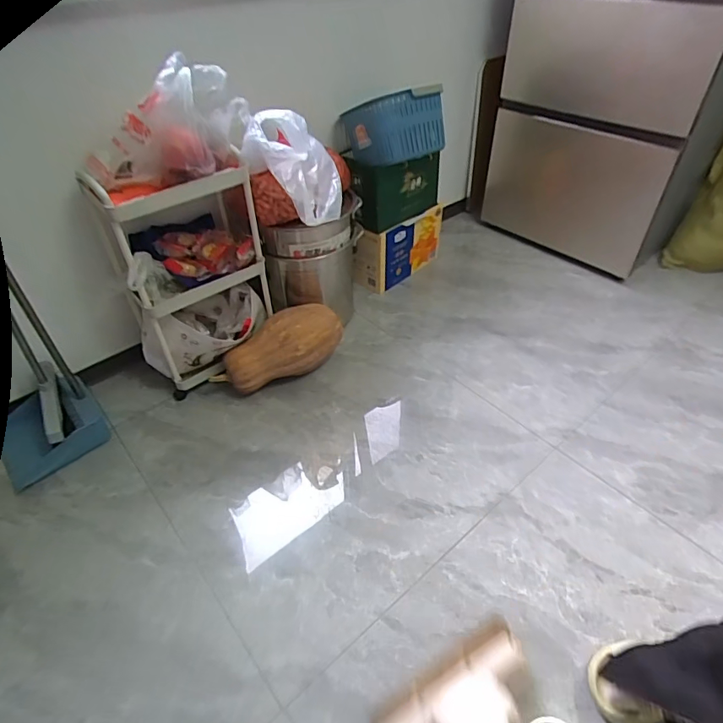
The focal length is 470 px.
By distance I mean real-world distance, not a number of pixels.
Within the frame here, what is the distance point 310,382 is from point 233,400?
0.687 ft

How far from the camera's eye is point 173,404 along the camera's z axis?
124.8 centimetres

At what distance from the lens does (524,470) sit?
109.3cm

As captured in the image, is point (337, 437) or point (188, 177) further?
point (337, 437)

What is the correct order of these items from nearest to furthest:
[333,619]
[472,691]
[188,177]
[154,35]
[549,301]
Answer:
[472,691]
[333,619]
[188,177]
[154,35]
[549,301]

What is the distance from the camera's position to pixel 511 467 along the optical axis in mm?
1102

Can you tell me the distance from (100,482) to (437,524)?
0.78 metres

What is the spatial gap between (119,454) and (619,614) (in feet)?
3.69

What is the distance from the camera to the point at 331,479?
1679mm

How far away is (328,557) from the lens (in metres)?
0.95

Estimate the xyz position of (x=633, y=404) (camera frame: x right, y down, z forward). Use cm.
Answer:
(70.1, 11.2, 121.5)

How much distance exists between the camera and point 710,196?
1.65 m

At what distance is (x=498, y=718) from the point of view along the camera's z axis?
65.9 centimetres

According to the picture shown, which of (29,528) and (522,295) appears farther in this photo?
(522,295)

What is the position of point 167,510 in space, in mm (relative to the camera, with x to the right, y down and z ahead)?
(-429, 330, 1044)

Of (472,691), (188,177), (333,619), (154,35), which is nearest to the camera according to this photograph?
(472,691)

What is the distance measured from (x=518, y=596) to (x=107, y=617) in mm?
777

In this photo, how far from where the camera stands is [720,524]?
990mm

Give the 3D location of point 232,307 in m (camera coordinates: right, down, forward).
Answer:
(-0.338, -0.143, 1.238)

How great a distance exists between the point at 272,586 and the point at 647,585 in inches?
28.24

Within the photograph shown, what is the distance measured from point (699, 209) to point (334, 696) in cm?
190.6

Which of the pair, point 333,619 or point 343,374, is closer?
point 333,619

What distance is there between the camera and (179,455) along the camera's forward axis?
114.4cm
